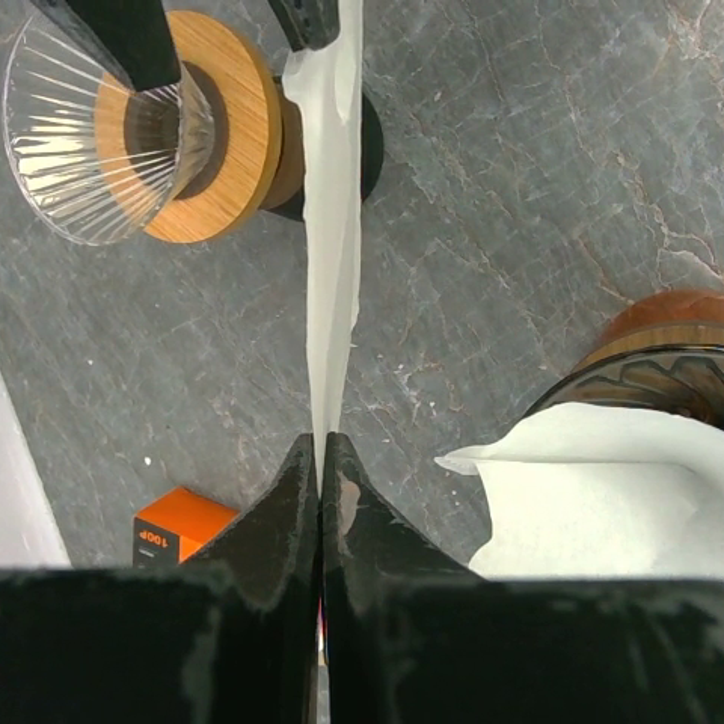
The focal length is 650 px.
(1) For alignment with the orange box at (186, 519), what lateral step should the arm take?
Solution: Left: 10.8 centimetres
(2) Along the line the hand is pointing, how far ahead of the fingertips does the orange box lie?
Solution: Around 14.4 centimetres
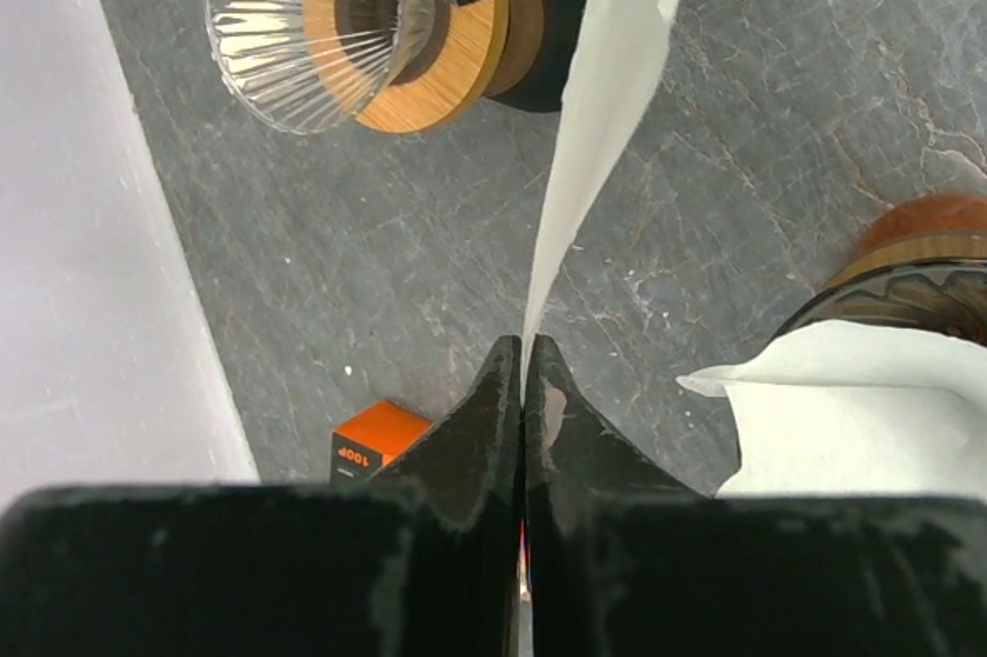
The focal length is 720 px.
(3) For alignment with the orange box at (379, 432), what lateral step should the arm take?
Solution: Left: 10.5 centimetres
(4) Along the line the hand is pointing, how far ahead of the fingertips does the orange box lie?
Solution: Around 14.4 centimetres
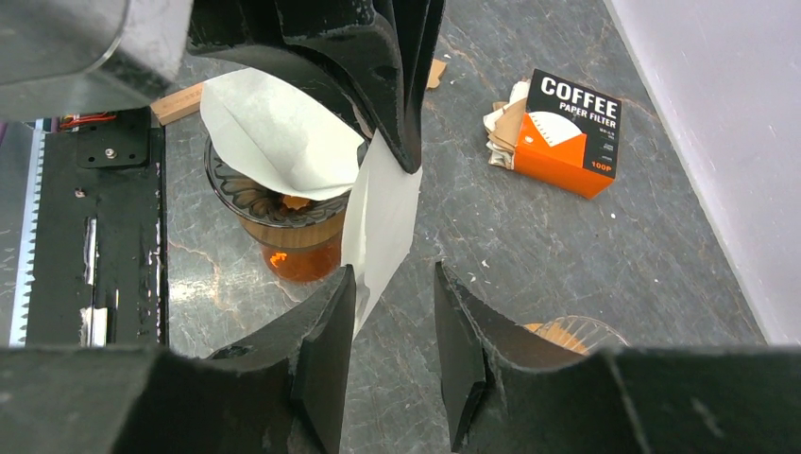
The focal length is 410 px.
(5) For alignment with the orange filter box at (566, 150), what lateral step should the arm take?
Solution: Right: 20.9 centimetres
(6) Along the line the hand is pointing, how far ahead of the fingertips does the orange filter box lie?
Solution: Around 31.1 centimetres
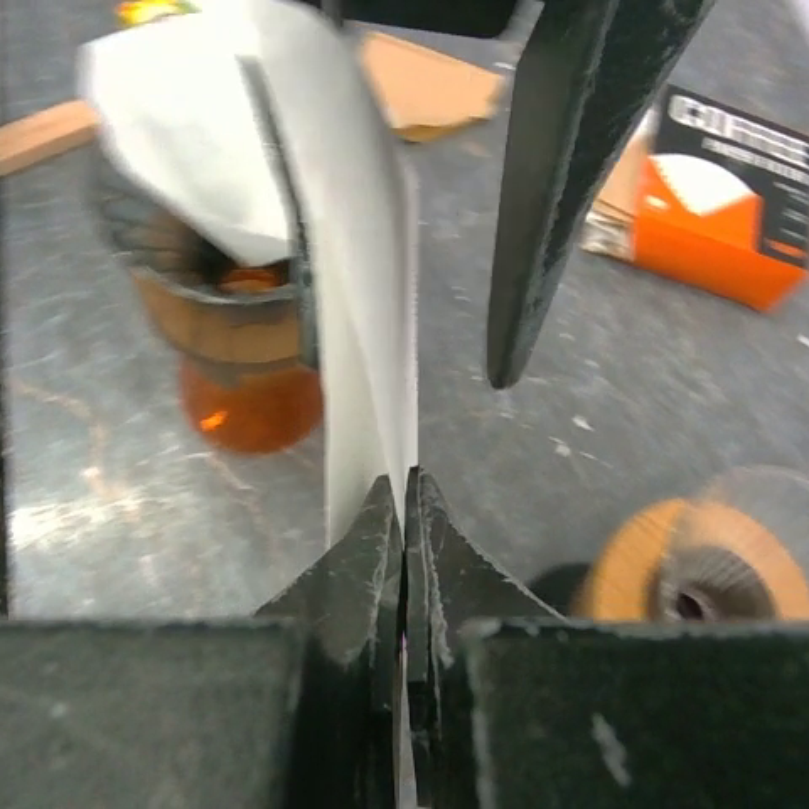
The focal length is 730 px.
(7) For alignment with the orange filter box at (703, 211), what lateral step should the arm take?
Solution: Right: 20.2 centimetres
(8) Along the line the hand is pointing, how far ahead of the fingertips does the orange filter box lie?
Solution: Around 34.3 centimetres
